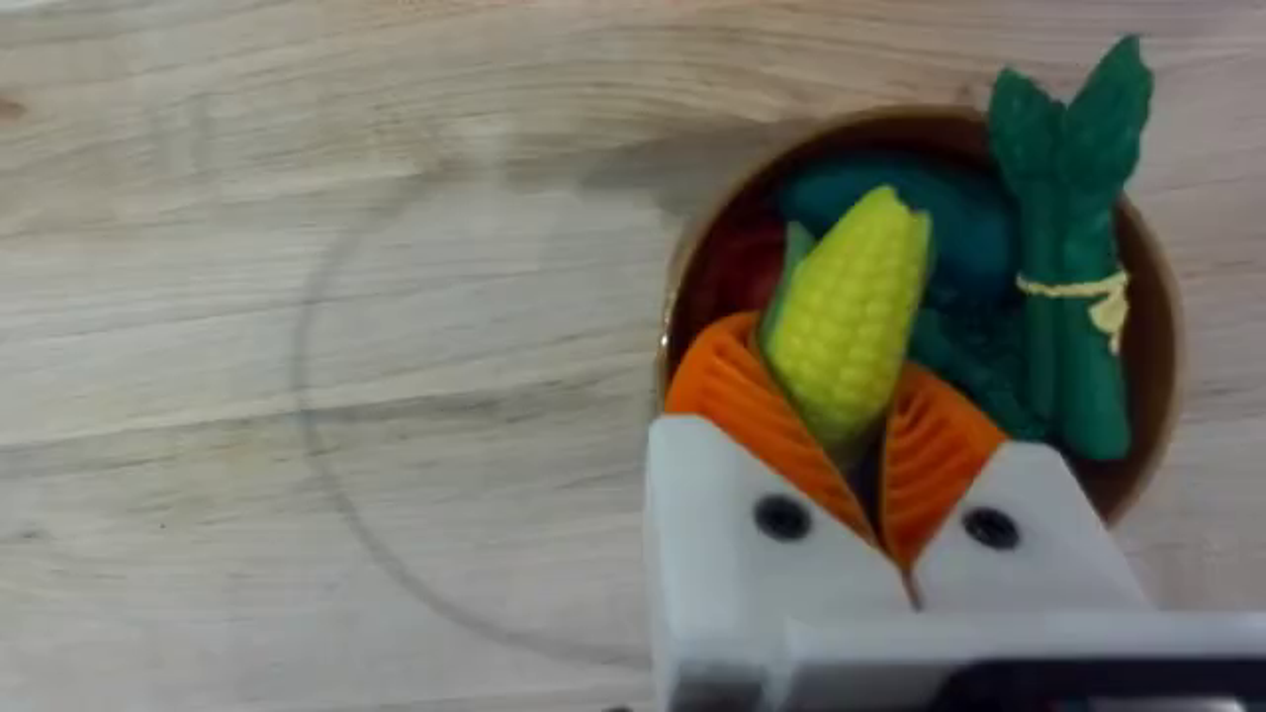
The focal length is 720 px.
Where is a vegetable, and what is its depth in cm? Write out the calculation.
Location: (851, 305)
Edges: (775, 294), (908, 340)
Size in pixels = sqrt((908 - 775)^2 + (340 - 294)^2) = 141 px
Real size: about 3.3 cm
Distance from the camera = focal length * real size / size in pixels = 720 * 3.3 / 141 = 16.9 cm
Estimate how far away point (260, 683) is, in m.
0.322
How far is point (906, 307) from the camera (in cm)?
17.0
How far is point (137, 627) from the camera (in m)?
0.327
